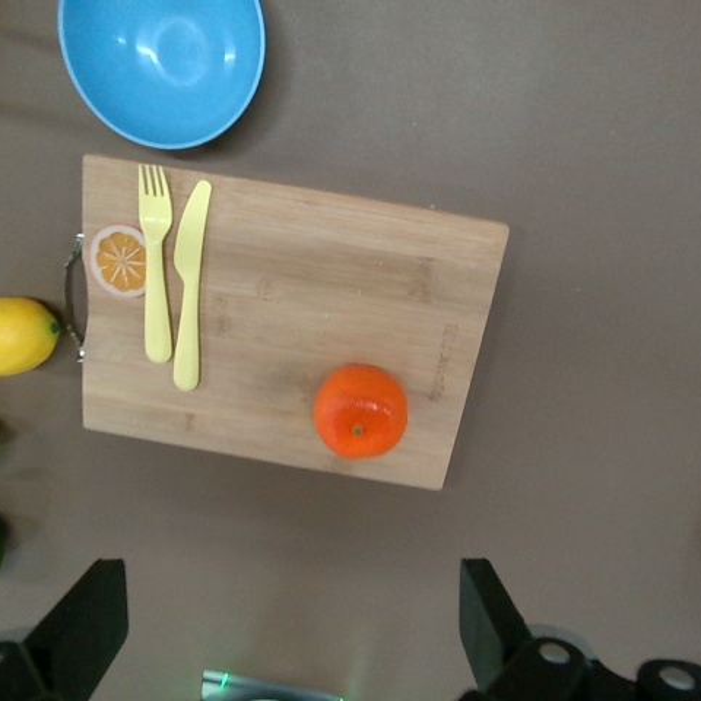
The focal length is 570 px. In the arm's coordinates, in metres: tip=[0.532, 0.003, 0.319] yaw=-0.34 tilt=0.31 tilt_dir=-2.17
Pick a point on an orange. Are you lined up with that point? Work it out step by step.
Orange: pixel (359, 412)
Where the gripper would land: (348, 288)
Gap right in the image: about 0.012 m
Gap up in the image: about -0.079 m
Image right, in the arm's axes = (cos(yaw), sin(yaw)) = (cos(-0.34), sin(-0.34)) = (0.943, -0.333)
Image up, in the arm's axes = (-sin(yaw), cos(yaw)) = (0.333, 0.943)
Move = gap right * image right + gap up * image up = 0.012 * (0.943, -0.333) + (-0.079) * (0.333, 0.943) = (-0.015, -0.078) m
Target = tip + move = (0.532, 0.003) + (-0.015, -0.078) = (0.517, -0.075) m
Length of the move = sqrt((-0.015)^2 + (-0.078)^2) = 0.079 m
Lined up (within 0.02 m)? 0.079 >= 0.02, so no
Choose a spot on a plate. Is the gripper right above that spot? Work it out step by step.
Plate: pixel (165, 69)
Where the gripper would land: (348, 288)
Gap right in the image: about -0.130 m
Gap up in the image: about 0.162 m
Image right, in the arm's axes = (cos(yaw), sin(yaw)) = (cos(-0.34), sin(-0.34)) = (0.943, -0.333)
Image up, in the arm's axes = (-sin(yaw), cos(yaw)) = (0.333, 0.943)
Move = gap right * image right + gap up * image up = -0.130 * (0.943, -0.333) + 0.162 * (0.333, 0.943) = (-0.069, 0.196) m
Target = tip + move = (0.532, 0.003) + (-0.069, 0.196) = (0.463, 0.199) m
Length of the move = sqrt((-0.069)^2 + 0.196^2) = 0.208 m
Lined up (within 0.02 m)? 0.208 >= 0.02, so no
